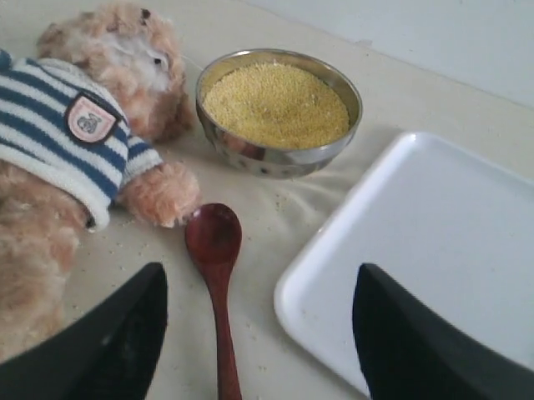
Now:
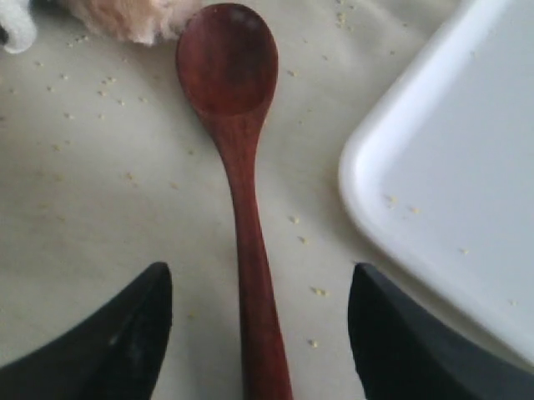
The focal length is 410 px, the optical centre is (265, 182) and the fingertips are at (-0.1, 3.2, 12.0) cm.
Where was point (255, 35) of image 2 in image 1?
[229, 221]
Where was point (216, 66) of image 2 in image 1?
[207, 238]
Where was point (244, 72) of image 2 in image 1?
[222, 241]
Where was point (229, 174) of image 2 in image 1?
[213, 299]
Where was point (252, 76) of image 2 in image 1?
[227, 243]
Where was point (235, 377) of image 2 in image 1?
out of view
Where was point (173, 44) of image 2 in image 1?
[184, 227]
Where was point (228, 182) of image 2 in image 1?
[212, 304]
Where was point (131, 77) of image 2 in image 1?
[158, 244]
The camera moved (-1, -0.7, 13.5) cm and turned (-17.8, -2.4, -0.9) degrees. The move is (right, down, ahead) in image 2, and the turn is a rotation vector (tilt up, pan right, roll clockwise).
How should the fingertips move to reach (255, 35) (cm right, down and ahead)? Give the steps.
Same point in image 1: (229, 221)
Lens distortion: small
Corrected for the turn = (229, 221) rotated by (17.8, 2.4, 0.9) degrees = (246, 92)
Disparity in y = 92 - 35 = 57 px
Pixels from centre = 92 - 182 = -90 px
Depth = (focal length * move down - pixels from centre * move ahead) / disparity = (410 * (-0.7) - (-90) * 13.5) / 57 = (-287 - (-1215)) / 57 = 928 / 57 = 16.3 cm
Right of the camera = (x - centre x) * depth / focal length = (255 - 265) * 16.3 / 410 = -0.4 cm
Down from the camera = (y - centre y) * depth / focal length = (35 - 182) * 16.3 / 410 = -5.8 cm
Offset = (right, down, depth) - fingertips = (-0.4, -5.8, 16.3) - (-0.1, 3.2, 12.0) = (-0.3, -9.0, 4.3) cm
Between the fingers? no
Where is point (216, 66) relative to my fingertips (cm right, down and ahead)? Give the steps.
Same point in image 1: (207, 238)
Lens distortion: small
Corrected for the turn = (207, 238) rotated by (17.8, 2.4, 0.9) degrees = (224, 109)
Disparity in y = 109 - 66 = 43 px
Pixels from centre = 109 - 182 = -73 px
Depth = (focal length * move down - pixels from centre * move ahead) / disparity = (410 * (-0.7) - (-73) * 13.5) / 43 = (-287 - (-985.5)) / 43 = 698.5 / 43 = 16.2 cm
Right of the camera = (x - centre x) * depth / focal length = (216 - 265) * 16.2 / 410 = -1.9 cm
Down from the camera = (y - centre y) * depth / focal length = (66 - 182) * 16.2 / 410 = -4.6 cm
Offset = (right, down, depth) - fingertips = (-1.9, -4.6, 16.2) - (-0.1, 3.2, 12.0) = (-1.8, -7.8, 4.2) cm
Between the fingers? no
